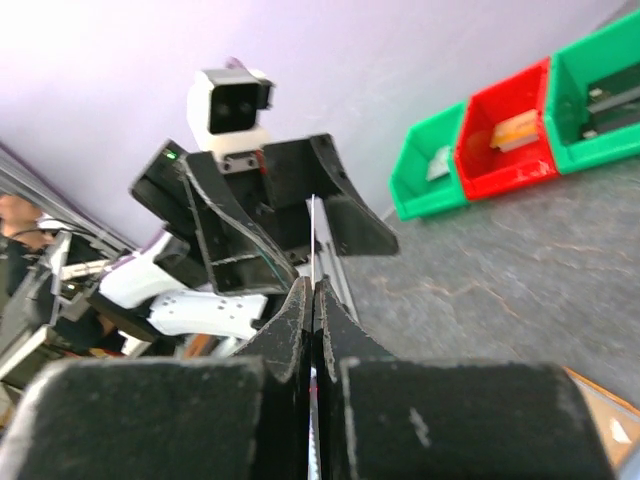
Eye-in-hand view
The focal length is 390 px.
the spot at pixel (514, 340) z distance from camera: 0.40 meters
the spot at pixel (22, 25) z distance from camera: 0.60 meters
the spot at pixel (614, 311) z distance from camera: 0.35 meters
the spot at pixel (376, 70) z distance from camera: 0.67 meters
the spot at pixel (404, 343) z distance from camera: 0.51 meters
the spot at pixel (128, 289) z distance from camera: 0.52 meters
